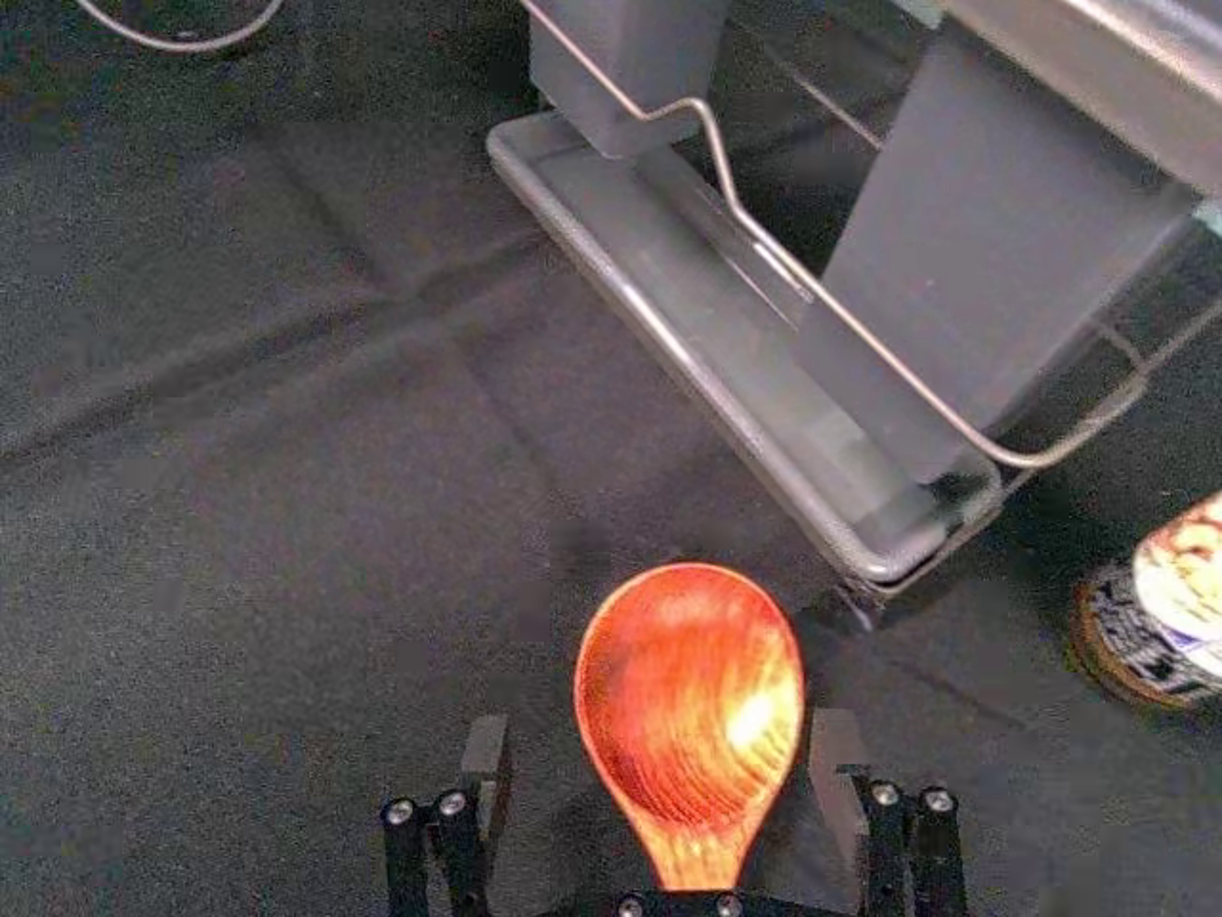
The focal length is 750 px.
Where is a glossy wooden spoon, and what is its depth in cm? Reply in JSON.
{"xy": [690, 663], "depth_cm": 20.6}
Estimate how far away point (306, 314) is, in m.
0.272
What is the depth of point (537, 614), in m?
0.224
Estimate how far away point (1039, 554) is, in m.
0.250
